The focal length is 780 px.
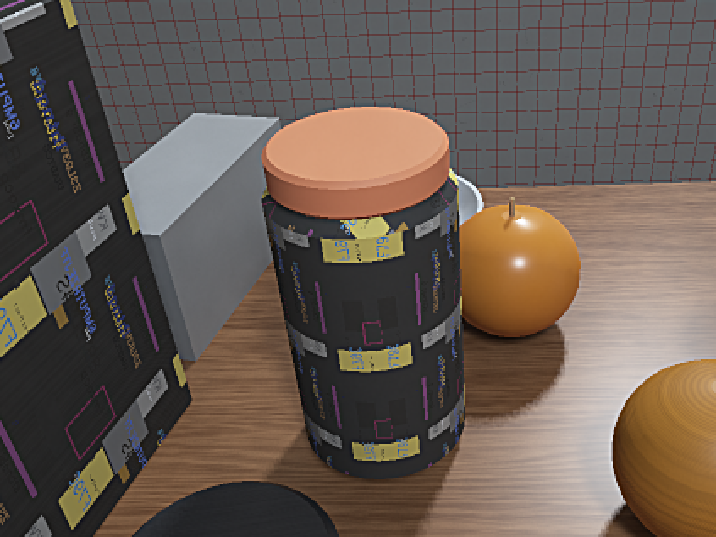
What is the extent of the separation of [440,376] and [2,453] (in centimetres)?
16.5

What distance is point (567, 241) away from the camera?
1.296 ft

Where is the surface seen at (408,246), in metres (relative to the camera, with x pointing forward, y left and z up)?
(0.280, -0.018, 0.008)

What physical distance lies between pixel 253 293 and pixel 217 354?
2.30 inches

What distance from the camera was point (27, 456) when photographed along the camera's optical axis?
0.982ft

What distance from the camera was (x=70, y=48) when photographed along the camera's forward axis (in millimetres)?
301

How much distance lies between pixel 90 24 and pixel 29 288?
660 millimetres

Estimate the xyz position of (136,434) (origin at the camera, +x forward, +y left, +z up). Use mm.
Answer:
(363, 100, -76)

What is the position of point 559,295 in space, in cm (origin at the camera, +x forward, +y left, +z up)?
(38.8, -10.2, -1.4)

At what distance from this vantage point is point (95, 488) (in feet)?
1.11

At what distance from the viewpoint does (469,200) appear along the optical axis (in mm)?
511

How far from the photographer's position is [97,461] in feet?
1.11

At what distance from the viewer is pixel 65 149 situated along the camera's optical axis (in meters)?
0.30

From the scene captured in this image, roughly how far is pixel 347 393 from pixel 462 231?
129 millimetres

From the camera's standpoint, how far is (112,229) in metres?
0.33

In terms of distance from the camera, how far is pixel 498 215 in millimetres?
400
